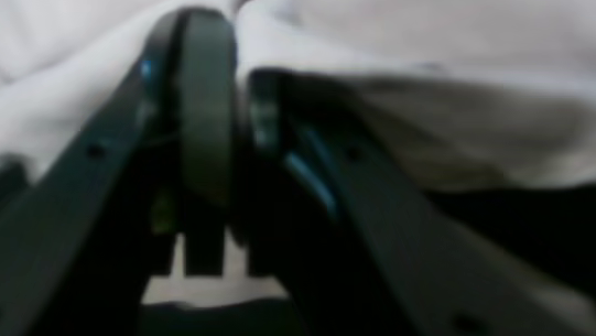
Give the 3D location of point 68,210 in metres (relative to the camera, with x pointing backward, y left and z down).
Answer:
(-0.070, 0.027, 0.005)

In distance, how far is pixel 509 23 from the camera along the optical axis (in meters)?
0.149

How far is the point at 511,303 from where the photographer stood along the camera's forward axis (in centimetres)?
6.5

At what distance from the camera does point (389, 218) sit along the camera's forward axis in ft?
0.245

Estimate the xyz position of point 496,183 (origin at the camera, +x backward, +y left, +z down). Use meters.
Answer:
(-0.147, -0.045, 0.003)

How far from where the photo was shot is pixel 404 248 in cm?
7.1

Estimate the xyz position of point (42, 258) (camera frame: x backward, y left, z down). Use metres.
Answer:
(-0.064, 0.028, 0.010)

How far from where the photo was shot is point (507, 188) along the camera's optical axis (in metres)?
0.148

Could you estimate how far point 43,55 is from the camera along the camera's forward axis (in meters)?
0.241

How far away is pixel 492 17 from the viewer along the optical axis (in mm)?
151

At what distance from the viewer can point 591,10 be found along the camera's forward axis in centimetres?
14.0

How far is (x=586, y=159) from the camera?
0.135m
